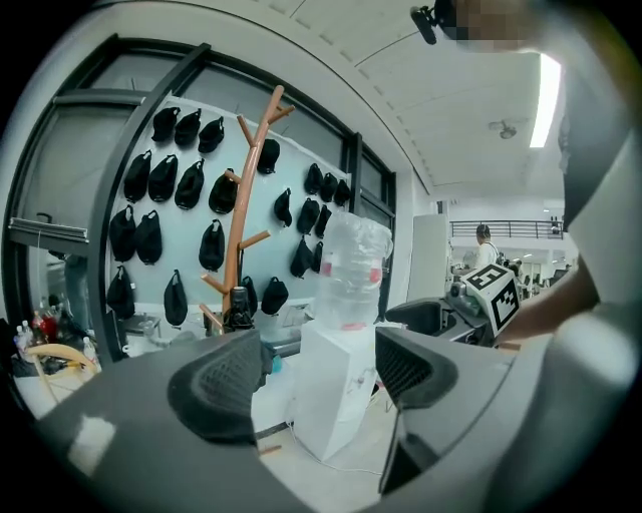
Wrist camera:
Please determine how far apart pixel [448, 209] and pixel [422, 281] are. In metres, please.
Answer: approximately 6.619 m
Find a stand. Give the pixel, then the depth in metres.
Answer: [242, 204], 0.340 m
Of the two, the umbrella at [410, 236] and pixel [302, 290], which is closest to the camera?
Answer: can't see any umbrella
